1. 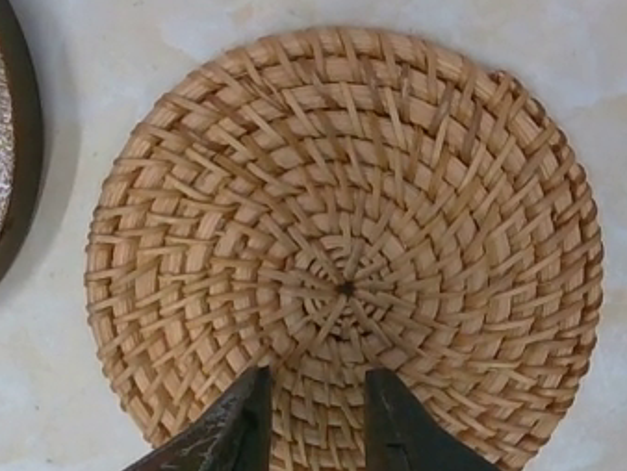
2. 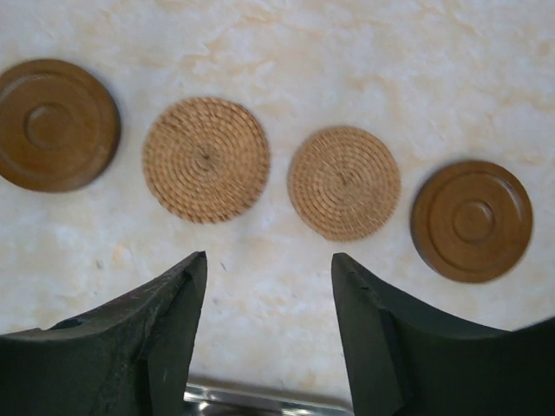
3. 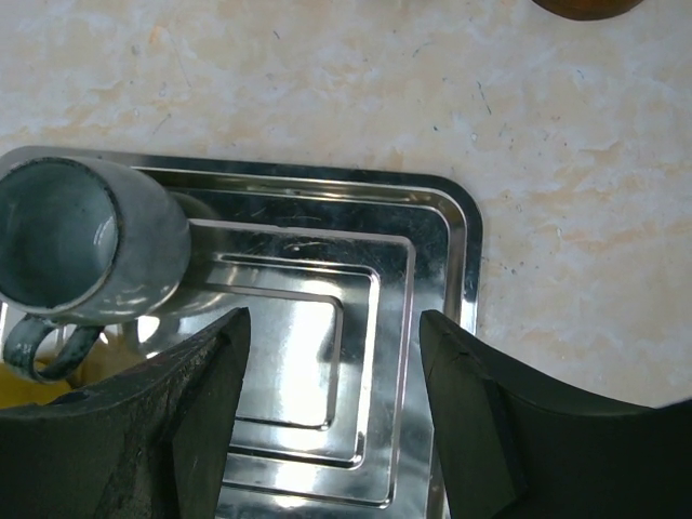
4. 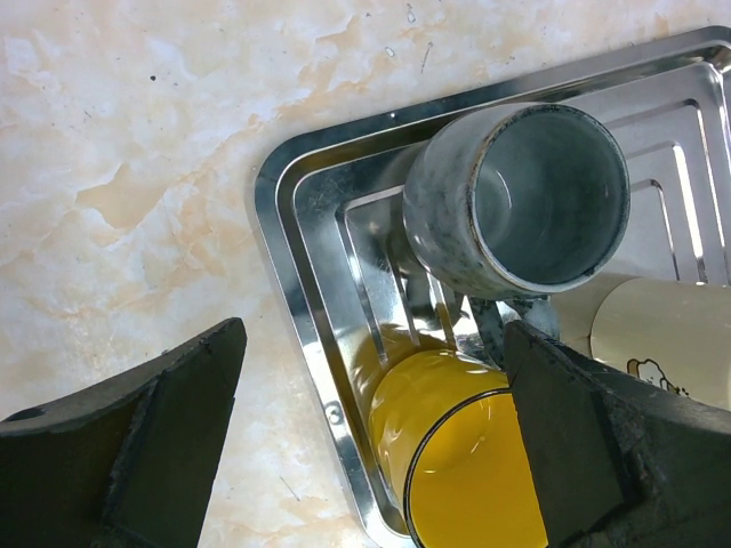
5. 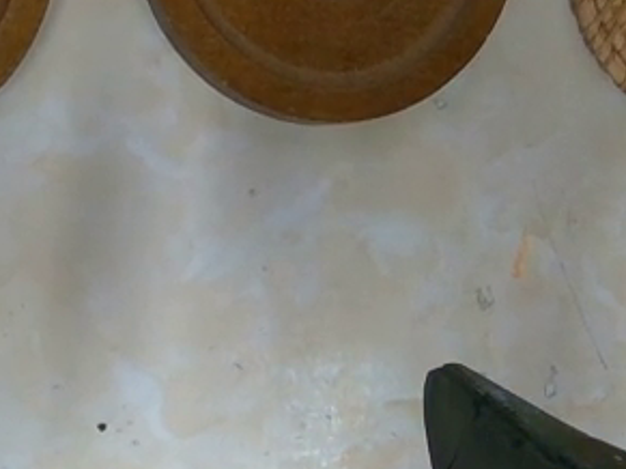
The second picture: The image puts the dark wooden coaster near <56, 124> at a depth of 0.278 m.
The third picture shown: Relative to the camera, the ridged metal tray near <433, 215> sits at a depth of 0.280 m.
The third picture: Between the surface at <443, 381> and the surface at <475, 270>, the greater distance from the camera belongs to the surface at <475, 270>.
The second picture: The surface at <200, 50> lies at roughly 0.291 m from the camera.
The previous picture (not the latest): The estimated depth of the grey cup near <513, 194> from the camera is 0.260 m.
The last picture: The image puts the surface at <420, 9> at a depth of 0.247 m.
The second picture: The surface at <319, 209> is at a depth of 0.294 m.
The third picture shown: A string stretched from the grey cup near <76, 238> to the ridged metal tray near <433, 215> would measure 0.233 m.
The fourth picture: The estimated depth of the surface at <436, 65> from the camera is 0.260 m.
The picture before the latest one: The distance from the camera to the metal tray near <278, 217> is 0.236 m.
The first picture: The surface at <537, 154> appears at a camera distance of 0.142 m.
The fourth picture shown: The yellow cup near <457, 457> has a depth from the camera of 0.273 m.
